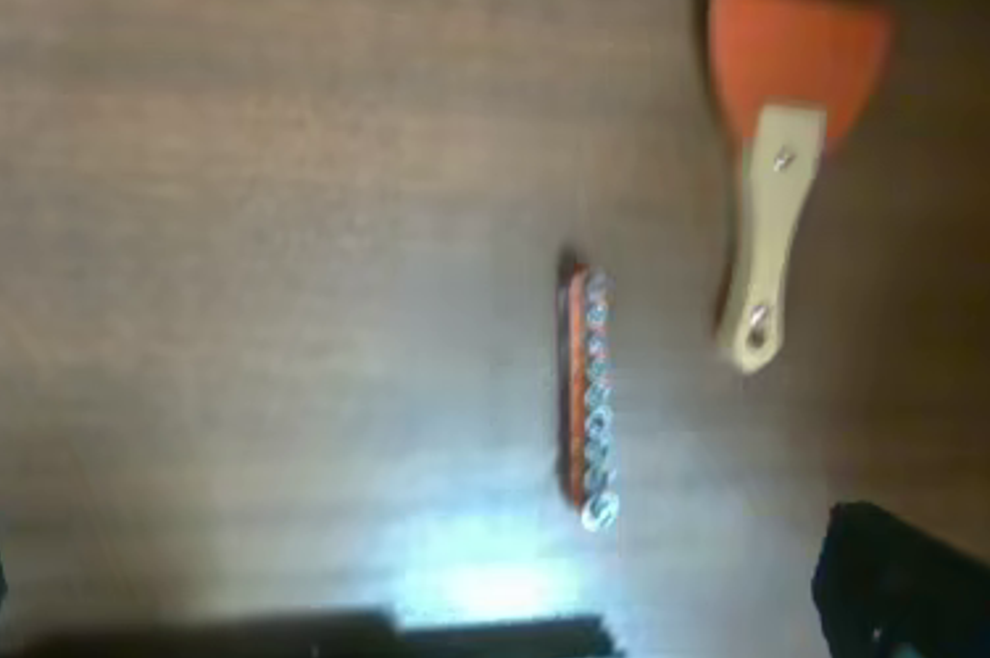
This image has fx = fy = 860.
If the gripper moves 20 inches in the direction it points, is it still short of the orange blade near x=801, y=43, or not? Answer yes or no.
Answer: no
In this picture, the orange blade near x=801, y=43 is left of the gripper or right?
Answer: For the orange blade near x=801, y=43, it's right.
